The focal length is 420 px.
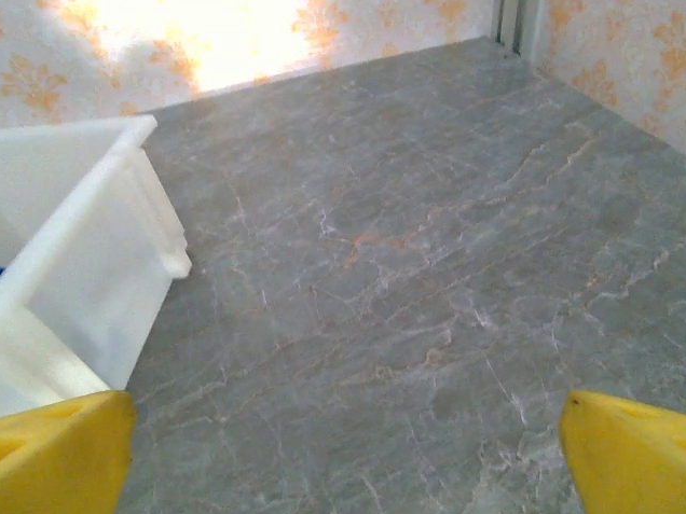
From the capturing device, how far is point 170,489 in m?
0.15

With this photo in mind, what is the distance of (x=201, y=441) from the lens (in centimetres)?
16.5

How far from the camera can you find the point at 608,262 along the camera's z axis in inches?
7.92

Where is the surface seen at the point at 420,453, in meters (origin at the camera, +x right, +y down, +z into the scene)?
(0.028, 0.070, 0.151)

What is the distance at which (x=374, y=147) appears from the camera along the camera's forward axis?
1.003ft

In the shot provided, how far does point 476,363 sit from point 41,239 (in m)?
0.17

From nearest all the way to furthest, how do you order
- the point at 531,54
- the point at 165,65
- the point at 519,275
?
the point at 519,275, the point at 165,65, the point at 531,54

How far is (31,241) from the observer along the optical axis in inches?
5.47

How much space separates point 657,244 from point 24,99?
531 millimetres

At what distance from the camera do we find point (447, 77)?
37.9cm

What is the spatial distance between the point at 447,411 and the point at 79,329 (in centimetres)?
13.9

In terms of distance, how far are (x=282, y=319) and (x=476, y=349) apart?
9.0 cm

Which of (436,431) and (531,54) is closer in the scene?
(436,431)

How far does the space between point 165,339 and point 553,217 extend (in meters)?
0.21

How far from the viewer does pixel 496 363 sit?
172 mm

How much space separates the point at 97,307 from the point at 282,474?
0.10m

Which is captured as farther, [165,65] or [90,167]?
[165,65]

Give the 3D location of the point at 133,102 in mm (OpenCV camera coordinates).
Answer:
(-217, -159, 434)

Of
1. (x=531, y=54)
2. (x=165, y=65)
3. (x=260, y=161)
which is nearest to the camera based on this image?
(x=260, y=161)

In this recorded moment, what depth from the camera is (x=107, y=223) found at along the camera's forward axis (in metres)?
0.17

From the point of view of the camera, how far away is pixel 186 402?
0.18m

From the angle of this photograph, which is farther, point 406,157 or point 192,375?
point 406,157

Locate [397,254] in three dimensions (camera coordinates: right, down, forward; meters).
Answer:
(0.029, -0.001, 0.224)
